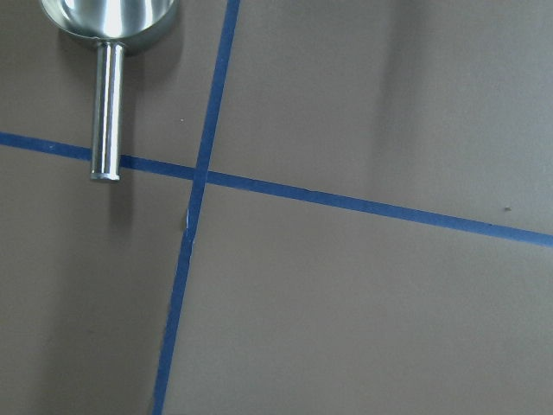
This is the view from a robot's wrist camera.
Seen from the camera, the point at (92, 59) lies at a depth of 315 mm.
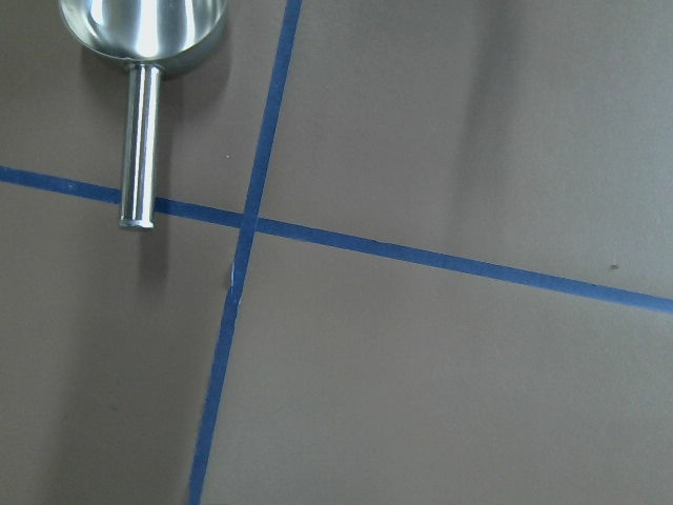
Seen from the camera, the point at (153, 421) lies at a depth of 321 mm.
